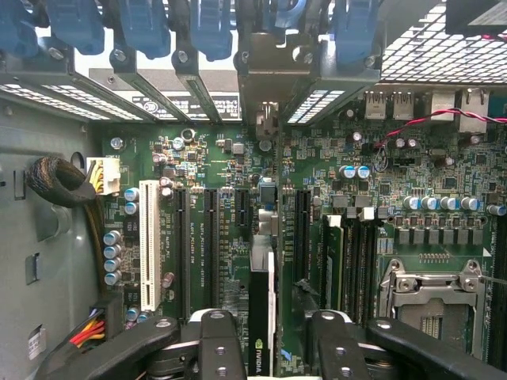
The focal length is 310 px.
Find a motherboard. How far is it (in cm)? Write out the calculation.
Position in the image: (375, 229)
Endpoints: (106, 255), (497, 223)
Span in pixels = √((497 − 106)² + (255 − 223)²) = 392 px
Real span ≈ 27.2 cm
Distance from the camera = focal length × real span ÷ span in pixels = 310 × 27.2 ÷ 392 = 21.5 cm
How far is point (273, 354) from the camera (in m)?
0.14
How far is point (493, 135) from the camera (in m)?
0.21
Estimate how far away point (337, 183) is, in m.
0.21
